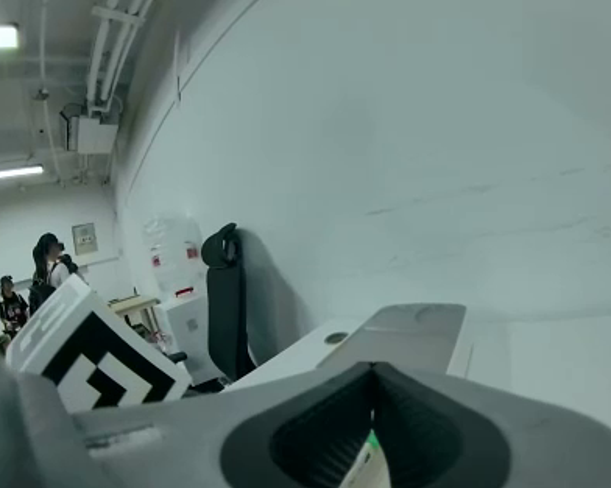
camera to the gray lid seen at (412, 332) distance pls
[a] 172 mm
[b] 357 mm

b

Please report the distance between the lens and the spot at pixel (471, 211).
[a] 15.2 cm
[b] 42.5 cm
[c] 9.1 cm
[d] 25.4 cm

b

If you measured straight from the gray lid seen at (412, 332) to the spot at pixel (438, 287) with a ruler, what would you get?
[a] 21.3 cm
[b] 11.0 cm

a

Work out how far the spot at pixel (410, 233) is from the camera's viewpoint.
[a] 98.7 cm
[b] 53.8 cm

b

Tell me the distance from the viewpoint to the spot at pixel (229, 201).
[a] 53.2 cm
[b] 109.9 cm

b

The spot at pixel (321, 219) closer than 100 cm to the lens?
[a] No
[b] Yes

b

